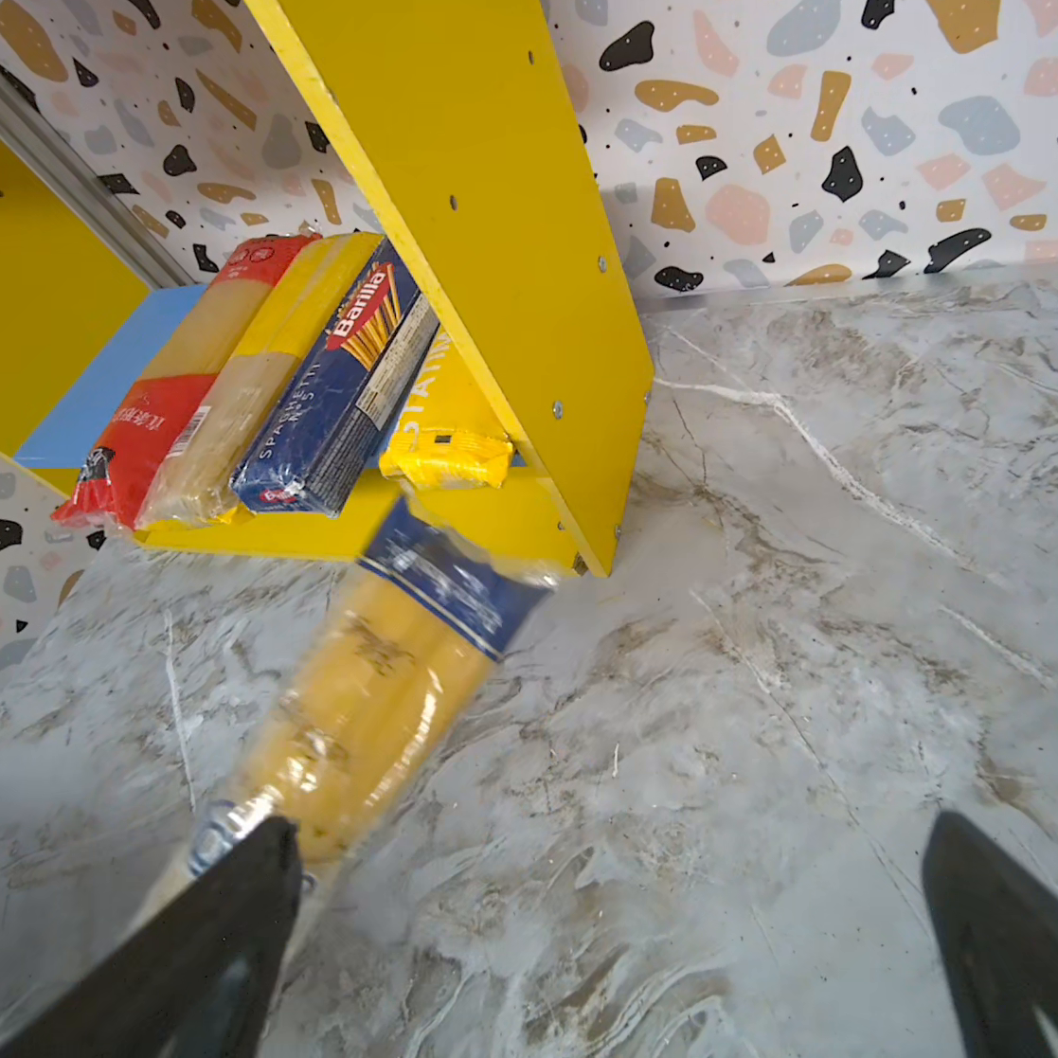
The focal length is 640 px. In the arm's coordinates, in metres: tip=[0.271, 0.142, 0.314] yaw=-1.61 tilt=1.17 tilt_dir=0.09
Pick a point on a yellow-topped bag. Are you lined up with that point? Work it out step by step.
Yellow-topped bag: at (447, 448)
Going straight down, the gripper lands at: (793, 979)
Offset right in the image ≈ -0.128 m
Offset up in the image ≈ 0.213 m
Image right, in the arm's axes = (cos(yaw), sin(yaw)) = (cos(-1.61), sin(-1.61)) = (-0.039, -0.999)
Image up, in the arm's axes = (-sin(yaw), cos(yaw)) = (0.999, -0.039)
Move = offset right * image right + offset up * image up = -0.128 * (-0.039, -0.999) + 0.213 * (0.999, -0.039) = (0.218, 0.120) m
Target = tip + move = (0.271, 0.142) + (0.218, 0.120) = (0.489, 0.262) m
Distance to move = sqrt(0.218^2 + 0.120^2) = 0.249 m
Lined up (within 0.02 m)? 0.249 >= 0.02, so no
